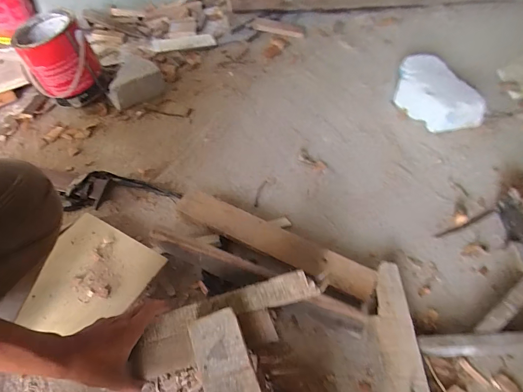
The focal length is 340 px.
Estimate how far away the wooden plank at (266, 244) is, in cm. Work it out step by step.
Endpoints: (179, 199), (375, 289)
Physical size ≈ 38.5 cm
Size in pixels = sqrt((375 - 179)^2 + (289 - 199)^2) = 216 px
Distance from the camera = focal length * physical size / size in pixels = 340 * 38.5 / 216 = 60.6 cm
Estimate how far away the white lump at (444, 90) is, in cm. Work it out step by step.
Endpoints: (402, 60), (480, 125)
Physical size ≈ 23.5 cm
Size in pixels = sqrt((480 - 402)^2 + (125 - 60)^2) = 102 px
Distance from the camera = focal length * physical size / size in pixels = 340 * 23.5 / 102 = 78.3 cm
